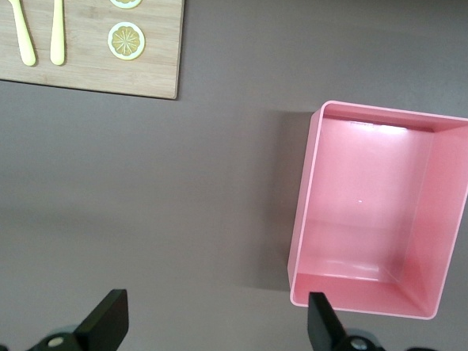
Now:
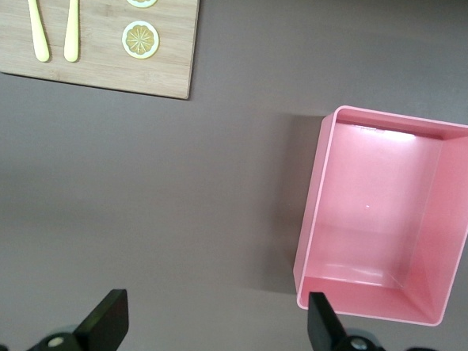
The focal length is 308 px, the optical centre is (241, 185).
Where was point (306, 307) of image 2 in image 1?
[301, 305]
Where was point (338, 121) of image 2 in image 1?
[326, 116]
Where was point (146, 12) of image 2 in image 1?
[130, 13]
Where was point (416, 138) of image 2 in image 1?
[406, 131]
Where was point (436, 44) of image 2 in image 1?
[424, 36]
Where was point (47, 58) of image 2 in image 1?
[33, 62]
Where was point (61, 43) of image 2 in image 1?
[47, 46]
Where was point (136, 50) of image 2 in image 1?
[122, 51]
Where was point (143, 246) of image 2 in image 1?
[137, 248]
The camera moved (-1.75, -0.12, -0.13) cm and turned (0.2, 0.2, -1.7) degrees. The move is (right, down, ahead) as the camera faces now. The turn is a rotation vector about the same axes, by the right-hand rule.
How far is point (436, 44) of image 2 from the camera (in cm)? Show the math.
In image 1: (424, 36)
Lens distortion: small
Without the rotation = (424, 36) rotated by (-0.2, -0.2, 1.7) degrees = (427, 43)
Shift in x = 427 - 436 = -9 px, too small to triangulate
Estimated depth ≈ 51.0 cm
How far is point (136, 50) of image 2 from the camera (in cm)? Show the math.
In image 1: (122, 51)
Lens distortion: small
Without the rotation = (122, 51) rotated by (-0.2, -0.2, 1.7) degrees = (125, 49)
Shift in x = 125 - 136 = -11 px
Pixels from centre = 125 - 241 = -116 px
Depth = (focal length × move right - pixels from centre × move ahead) / shift = (308 × (-1.75) - (-116) × (-0.13)) / (-11) = (-539 - 15.08) / (-11) = -554.08 / (-11) = 50.4 cm
